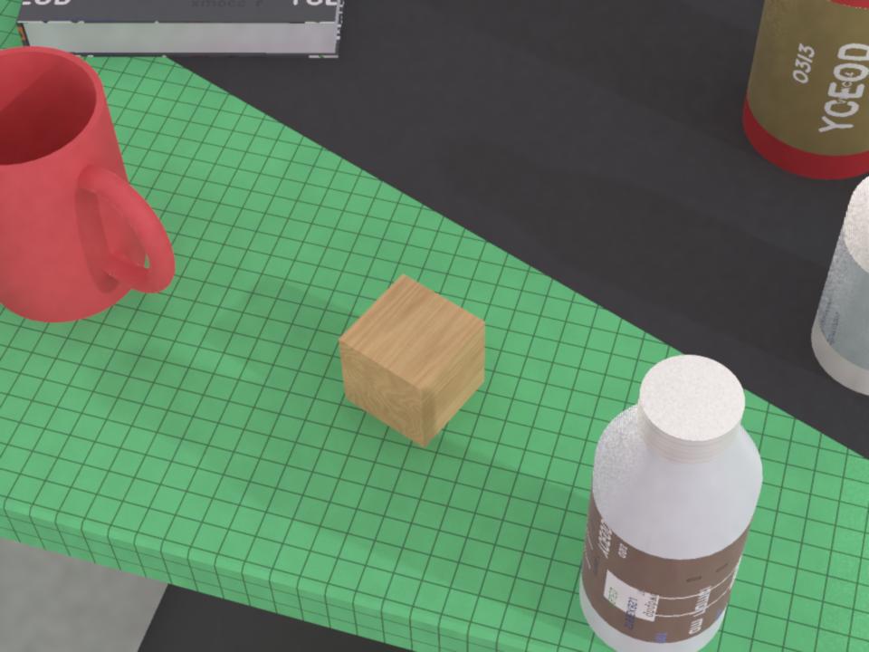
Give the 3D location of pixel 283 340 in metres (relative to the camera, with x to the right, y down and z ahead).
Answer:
(-0.061, 0.006, 0.601)

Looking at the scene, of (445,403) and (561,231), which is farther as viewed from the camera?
(561,231)

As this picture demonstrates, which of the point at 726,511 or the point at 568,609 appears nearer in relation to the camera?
the point at 726,511

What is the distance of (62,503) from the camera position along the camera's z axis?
0.558 m

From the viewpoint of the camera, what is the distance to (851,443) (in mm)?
566

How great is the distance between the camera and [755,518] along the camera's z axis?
54.7 cm

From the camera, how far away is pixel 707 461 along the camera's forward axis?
43.3 cm

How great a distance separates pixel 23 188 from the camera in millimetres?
546

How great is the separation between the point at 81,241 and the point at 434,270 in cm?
14.3

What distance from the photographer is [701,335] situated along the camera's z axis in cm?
59.8

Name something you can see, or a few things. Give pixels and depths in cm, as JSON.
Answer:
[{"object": "block", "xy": [413, 359], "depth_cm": 54.6}]

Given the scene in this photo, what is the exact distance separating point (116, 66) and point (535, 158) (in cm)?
20.3

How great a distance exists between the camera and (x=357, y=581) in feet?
1.756

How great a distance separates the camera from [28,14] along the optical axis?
2.266 feet

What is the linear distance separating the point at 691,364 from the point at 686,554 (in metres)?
0.060

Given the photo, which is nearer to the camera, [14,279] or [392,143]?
[14,279]

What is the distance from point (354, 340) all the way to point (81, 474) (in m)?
0.116

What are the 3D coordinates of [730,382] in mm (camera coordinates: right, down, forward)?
(86, 16, 435)
